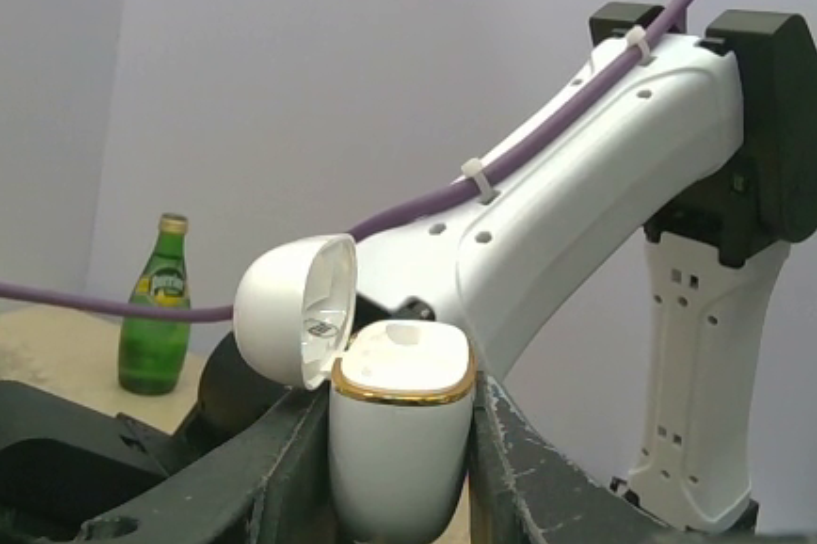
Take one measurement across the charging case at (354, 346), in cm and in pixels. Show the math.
True size ≈ 5.4 cm
Edges: (294, 243), (453, 514)
Size in pixels = √((453 − 294)² + (514 − 243)²) = 314 px
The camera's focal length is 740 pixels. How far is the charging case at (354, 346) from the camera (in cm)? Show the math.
Distance from the camera = focal length × true size ÷ size in pixels = 740 × 5.4 ÷ 314 = 12.7 cm
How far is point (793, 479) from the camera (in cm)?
75.2
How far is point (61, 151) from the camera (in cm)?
88.2
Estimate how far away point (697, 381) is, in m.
0.407
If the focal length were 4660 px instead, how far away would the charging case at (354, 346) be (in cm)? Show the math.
Distance from the camera = focal length × true size ÷ size in pixels = 4660 × 5.4 ÷ 314 = 80.1 cm
